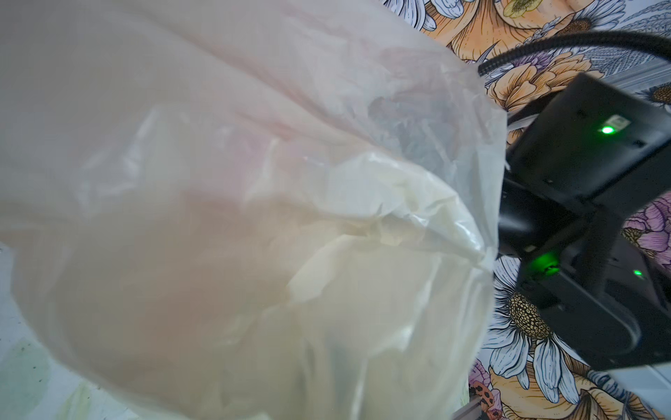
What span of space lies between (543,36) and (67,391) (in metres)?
0.87

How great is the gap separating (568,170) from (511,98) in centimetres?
70.2

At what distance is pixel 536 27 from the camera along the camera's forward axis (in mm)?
486

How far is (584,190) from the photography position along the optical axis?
0.13 m

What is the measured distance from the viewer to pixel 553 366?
552 mm

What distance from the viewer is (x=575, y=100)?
127 mm

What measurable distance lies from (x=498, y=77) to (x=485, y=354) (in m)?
0.69

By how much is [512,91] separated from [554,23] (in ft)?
0.58

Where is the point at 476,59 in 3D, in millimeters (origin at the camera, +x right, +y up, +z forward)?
(358, 320, 564)

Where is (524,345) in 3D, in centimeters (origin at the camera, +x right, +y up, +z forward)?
(50.2, -34.1, 59.8)

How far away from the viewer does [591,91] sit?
122mm

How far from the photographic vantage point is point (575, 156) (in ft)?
0.42

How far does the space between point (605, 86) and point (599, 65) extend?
70.5cm

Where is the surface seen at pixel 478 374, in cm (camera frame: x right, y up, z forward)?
(42.3, -44.7, 65.4)

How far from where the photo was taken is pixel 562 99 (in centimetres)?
13.3

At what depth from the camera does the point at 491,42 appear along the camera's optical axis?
1.714 ft

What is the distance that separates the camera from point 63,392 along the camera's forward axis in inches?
6.91

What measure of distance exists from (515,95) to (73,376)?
94.9cm
